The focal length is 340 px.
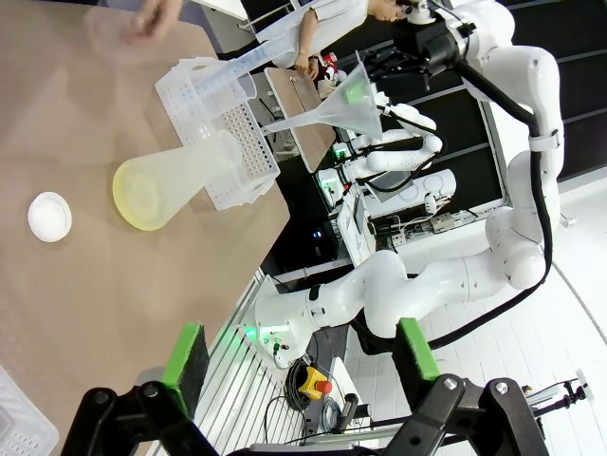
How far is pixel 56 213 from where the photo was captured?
0.306 metres

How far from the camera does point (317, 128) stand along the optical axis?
2.193 meters

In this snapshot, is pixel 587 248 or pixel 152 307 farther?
pixel 587 248

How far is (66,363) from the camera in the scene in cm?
27.0

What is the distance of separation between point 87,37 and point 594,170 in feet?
17.742

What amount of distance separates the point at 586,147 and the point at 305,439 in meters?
4.905

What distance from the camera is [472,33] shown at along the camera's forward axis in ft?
1.314

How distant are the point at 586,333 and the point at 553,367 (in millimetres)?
418

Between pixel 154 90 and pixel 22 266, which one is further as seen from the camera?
pixel 154 90

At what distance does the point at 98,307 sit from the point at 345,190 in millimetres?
1688

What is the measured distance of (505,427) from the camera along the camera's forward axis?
76mm

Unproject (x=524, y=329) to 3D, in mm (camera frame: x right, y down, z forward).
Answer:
(1900, 809, 2425)

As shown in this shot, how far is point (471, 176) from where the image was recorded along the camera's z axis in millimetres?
4222

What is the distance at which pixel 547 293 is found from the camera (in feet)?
8.493

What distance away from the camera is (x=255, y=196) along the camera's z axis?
24.84 inches

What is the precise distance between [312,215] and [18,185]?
1706 mm

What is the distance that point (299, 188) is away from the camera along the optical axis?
1887 mm

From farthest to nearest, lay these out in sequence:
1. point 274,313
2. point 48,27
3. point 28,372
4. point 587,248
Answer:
1. point 587,248
2. point 274,313
3. point 48,27
4. point 28,372

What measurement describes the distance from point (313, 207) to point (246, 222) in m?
1.208

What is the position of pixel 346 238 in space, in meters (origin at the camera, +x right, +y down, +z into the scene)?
(0.246, 0.027, 1.883)

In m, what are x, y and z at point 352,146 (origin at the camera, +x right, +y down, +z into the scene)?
(0.395, -0.681, 2.616)

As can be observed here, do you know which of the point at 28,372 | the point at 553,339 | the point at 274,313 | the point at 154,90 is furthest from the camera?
the point at 553,339

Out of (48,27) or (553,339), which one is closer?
(48,27)
